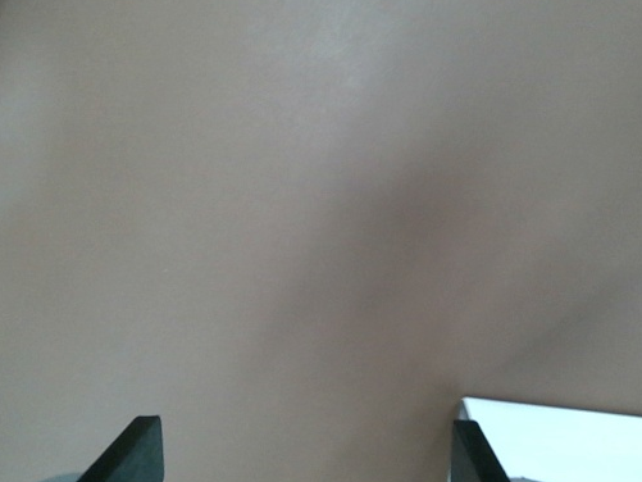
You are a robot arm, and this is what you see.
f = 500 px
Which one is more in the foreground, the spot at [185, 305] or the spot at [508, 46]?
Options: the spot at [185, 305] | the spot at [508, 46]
the spot at [508, 46]

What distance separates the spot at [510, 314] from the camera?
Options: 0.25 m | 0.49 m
0.49 m

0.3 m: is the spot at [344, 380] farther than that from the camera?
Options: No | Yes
Yes

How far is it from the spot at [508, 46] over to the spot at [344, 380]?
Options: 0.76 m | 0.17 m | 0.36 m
0.36 m

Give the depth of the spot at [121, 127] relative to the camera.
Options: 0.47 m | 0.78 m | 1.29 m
0.47 m

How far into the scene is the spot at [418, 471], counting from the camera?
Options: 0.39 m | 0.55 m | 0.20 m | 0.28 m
0.55 m

